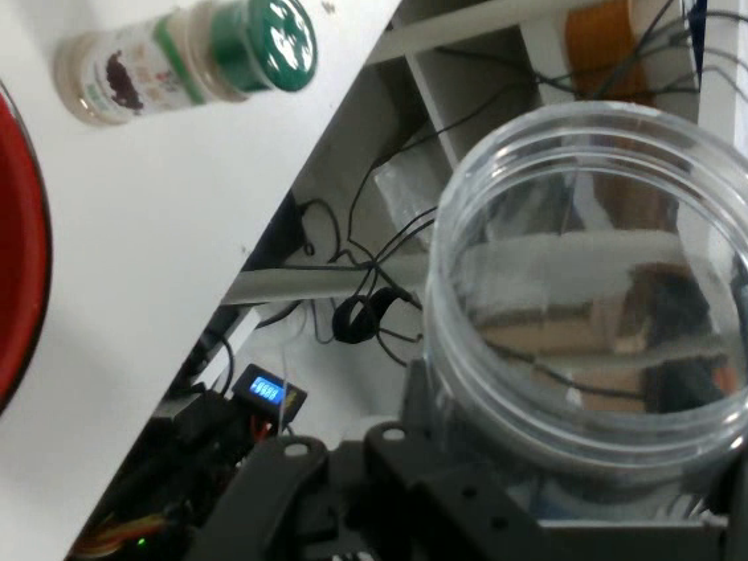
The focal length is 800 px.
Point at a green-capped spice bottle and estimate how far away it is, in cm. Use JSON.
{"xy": [219, 49], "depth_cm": 28.7}
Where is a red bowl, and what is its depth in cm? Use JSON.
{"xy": [24, 221], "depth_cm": 24.5}
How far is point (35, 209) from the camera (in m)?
0.246
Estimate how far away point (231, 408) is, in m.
0.748
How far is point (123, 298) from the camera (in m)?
0.345
